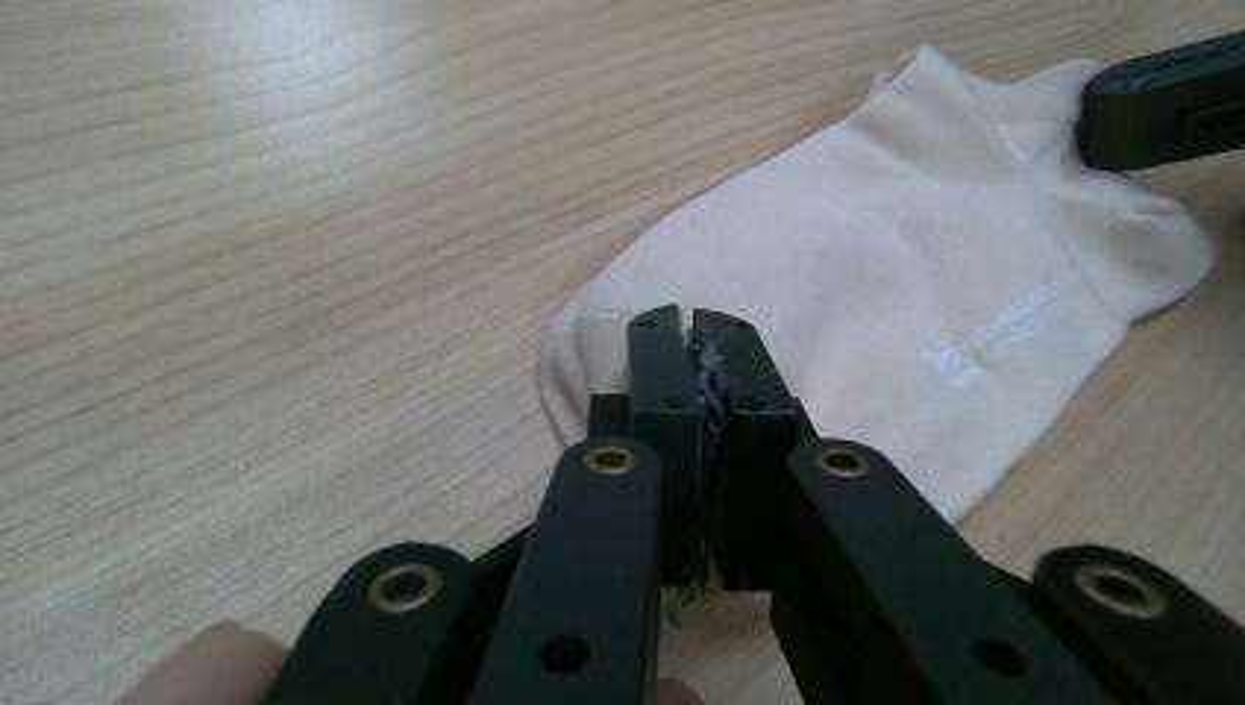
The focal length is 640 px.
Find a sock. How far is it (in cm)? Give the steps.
Location: (941, 265)
Edges: (769, 163), (985, 489)
Size in the image = √((985 - 769)² + (489 - 163)²) = 391 px
Physical size ≈ 8.4 cm
Distance from the camera = focal length · physical size / size in the image = 640 · 8.4 / 391 = 13.7 cm
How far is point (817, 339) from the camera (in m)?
0.121
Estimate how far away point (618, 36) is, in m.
0.179
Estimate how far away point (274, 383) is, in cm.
10.9
